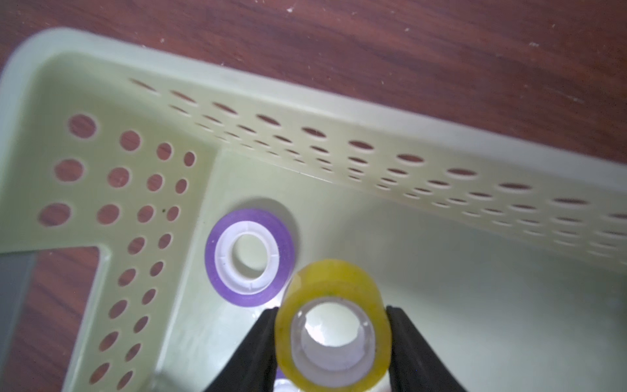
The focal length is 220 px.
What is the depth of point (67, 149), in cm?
7.5
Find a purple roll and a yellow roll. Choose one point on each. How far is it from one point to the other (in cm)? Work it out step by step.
Purple roll: at (245, 291), depth ≈ 13.5 cm
Yellow roll: at (347, 368), depth ≈ 8.5 cm
Offset in the image plane ≈ 5.7 cm
Depth offset = 13.5 − 8.5 = 5.0 cm
Distance = √(offset in the image plane² + depth offset²) = √(5.7² + 5.0²) = 7.6 cm
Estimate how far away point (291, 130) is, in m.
0.08
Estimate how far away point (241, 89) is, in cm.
6.8
